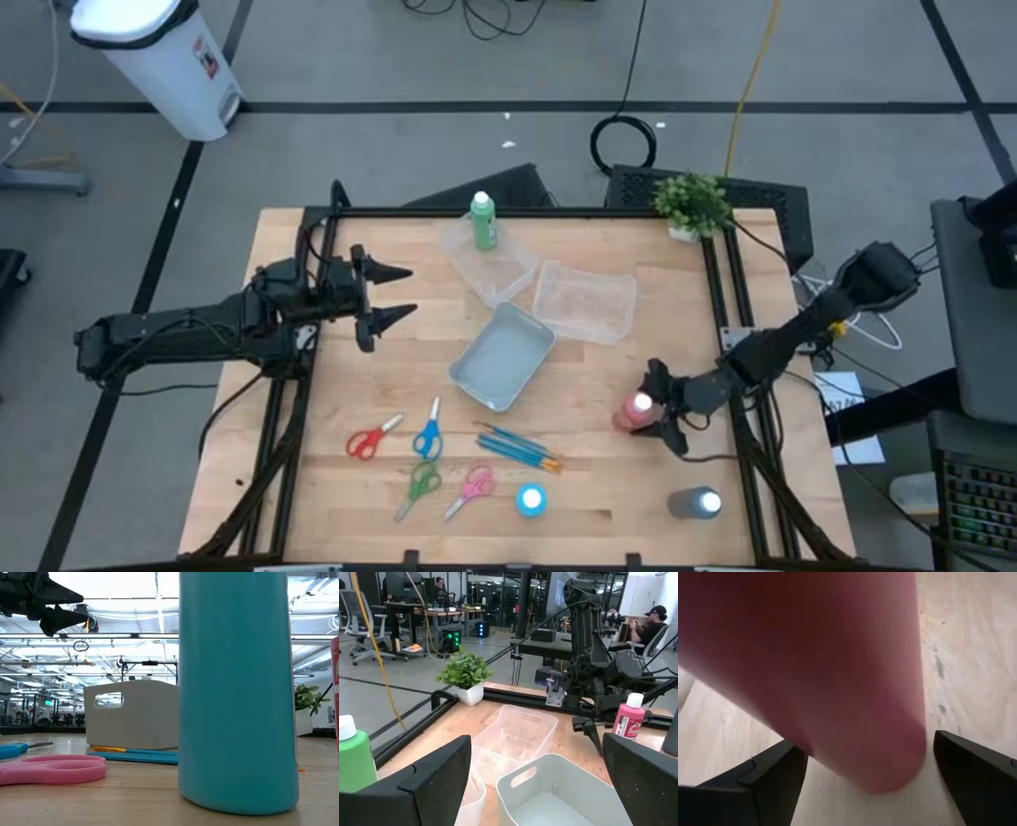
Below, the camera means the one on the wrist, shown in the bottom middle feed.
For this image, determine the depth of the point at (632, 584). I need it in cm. The camera is 462.2 centimetres from the point at (632, 584).
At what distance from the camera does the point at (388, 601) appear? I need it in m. That's 3.735 metres.
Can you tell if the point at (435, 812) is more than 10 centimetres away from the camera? No
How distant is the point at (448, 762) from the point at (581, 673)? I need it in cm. About 59.4 centimetres, straight-line.
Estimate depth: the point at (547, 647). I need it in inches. 40.9 inches from the camera.
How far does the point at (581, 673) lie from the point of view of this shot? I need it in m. Estimated at 0.624 metres.
